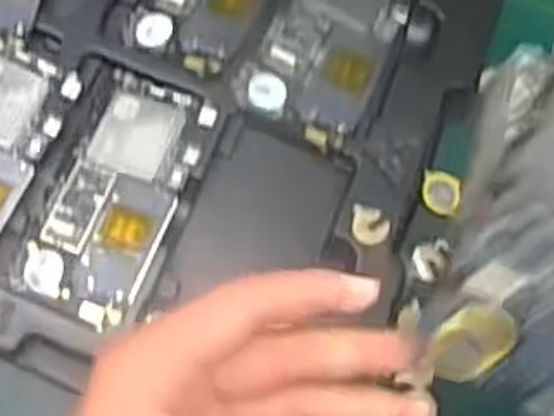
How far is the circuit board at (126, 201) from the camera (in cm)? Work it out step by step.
Endpoints: (175, 89), (65, 312)
Actual span: about 12.5 cm
Span in the image = sqrt((175 - 65)^2 + (312 - 89)^2) = 249 px
Focal length: about 970 px
Depth = focal length * actual span / span in the image = 970 * 12.5 / 249 = 48.7 cm
